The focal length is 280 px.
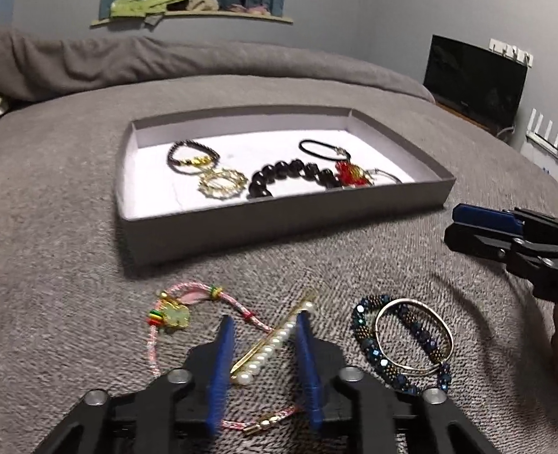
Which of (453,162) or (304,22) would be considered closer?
(453,162)

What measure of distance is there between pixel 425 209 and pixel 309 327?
0.198 m

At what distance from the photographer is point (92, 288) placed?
5.12 inches

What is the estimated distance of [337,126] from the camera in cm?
37.4

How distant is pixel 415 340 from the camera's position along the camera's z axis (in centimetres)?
13.0

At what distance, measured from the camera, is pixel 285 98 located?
554mm

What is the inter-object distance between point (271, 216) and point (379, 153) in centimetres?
23.2

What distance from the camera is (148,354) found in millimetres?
107

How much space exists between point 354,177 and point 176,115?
0.198 metres

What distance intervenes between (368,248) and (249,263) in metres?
0.082

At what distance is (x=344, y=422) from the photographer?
0.192ft

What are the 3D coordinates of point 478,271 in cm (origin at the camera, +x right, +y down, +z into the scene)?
(15.8, 3.1, 17.9)

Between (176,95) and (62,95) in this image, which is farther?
(62,95)

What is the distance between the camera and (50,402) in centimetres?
7.2

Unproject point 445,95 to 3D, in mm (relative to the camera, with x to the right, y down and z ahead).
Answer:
(1129, -911, 1508)

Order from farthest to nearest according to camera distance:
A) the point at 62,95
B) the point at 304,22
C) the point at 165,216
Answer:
the point at 304,22, the point at 62,95, the point at 165,216

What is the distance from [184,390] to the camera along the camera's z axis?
0.066m

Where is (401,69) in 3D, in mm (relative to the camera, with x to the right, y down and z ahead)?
(996, -1298, 1870)

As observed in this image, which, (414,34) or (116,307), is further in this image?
(414,34)

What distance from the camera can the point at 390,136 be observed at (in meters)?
0.321

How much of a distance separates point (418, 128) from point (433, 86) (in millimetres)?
1545

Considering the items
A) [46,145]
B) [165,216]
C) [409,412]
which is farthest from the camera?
[46,145]

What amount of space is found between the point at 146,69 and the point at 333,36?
2268 mm
